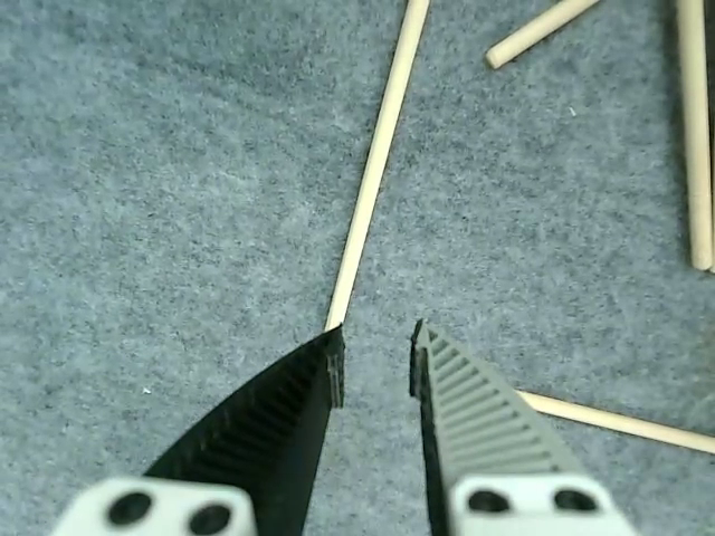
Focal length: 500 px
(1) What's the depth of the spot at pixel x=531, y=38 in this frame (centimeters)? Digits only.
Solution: 13.9
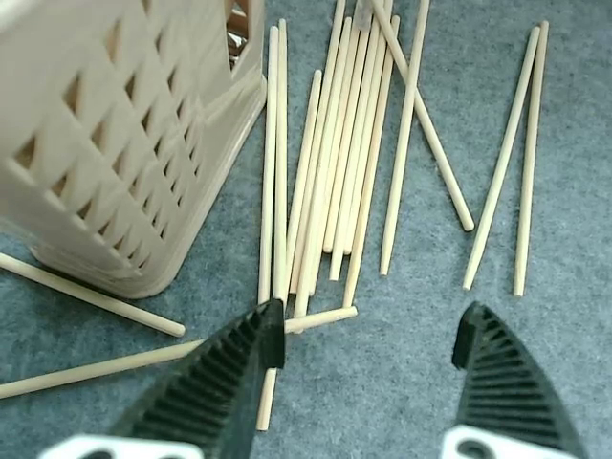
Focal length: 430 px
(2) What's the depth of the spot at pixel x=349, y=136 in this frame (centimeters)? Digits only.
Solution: 24.0
